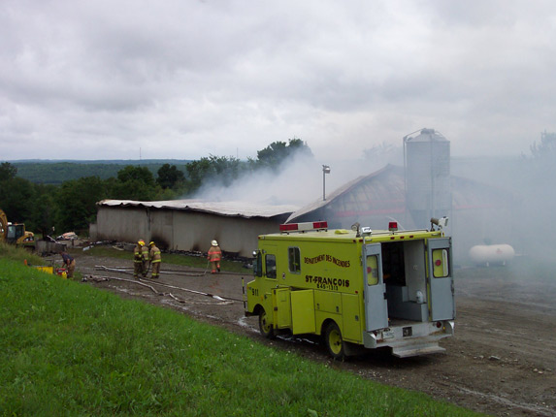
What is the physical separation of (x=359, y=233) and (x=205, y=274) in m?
16.8

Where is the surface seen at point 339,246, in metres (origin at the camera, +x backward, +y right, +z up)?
(-11.10, 1.26, -0.79)

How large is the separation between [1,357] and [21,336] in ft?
3.17

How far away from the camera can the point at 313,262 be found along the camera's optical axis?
11880 millimetres

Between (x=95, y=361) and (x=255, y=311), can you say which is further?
(x=255, y=311)

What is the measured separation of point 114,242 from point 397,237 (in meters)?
33.6

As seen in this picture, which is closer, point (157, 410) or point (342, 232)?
point (157, 410)

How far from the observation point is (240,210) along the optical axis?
3160cm

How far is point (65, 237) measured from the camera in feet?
159

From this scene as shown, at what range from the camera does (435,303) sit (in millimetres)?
11246

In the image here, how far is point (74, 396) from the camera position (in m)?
6.65

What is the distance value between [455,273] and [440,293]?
15902 mm

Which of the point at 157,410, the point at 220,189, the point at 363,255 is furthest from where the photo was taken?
the point at 220,189

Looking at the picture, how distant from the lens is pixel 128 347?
8321 mm

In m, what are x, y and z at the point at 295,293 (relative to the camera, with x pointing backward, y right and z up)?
(-11.93, 0.39, -1.87)

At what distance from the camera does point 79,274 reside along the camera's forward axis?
944 inches

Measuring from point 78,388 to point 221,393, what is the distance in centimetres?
180

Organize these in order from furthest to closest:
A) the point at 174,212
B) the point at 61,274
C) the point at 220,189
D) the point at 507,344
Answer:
the point at 220,189, the point at 174,212, the point at 61,274, the point at 507,344

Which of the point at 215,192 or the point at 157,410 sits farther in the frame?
the point at 215,192

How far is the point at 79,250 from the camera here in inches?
1552

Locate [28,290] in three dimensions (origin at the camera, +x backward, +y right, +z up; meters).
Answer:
(-12.36, -5.69, -1.87)

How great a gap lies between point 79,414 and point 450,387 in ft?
20.8

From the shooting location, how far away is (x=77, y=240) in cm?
4472
